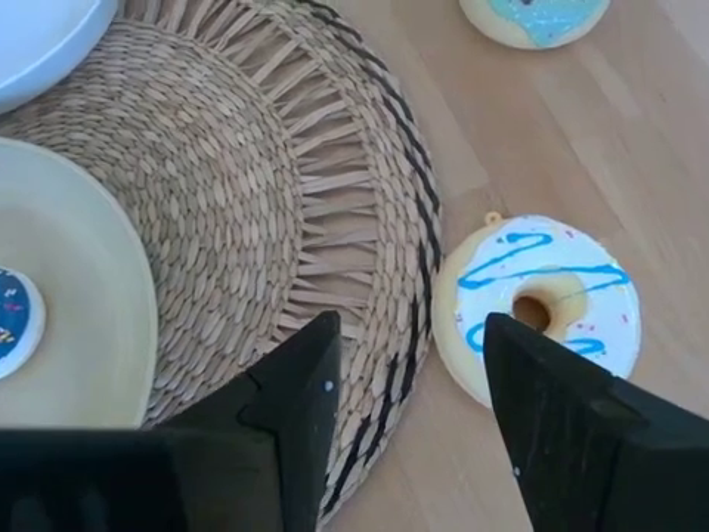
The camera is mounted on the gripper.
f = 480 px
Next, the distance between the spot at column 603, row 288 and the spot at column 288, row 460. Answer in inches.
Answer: approximately 6.4 inches
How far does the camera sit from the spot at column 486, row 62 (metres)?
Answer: approximately 0.258 metres
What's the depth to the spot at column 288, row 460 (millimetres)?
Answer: approximately 64 millimetres
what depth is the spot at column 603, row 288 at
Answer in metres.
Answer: approximately 0.185 metres
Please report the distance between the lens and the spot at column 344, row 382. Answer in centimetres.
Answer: approximately 20.5 centimetres
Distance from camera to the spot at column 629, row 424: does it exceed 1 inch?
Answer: yes
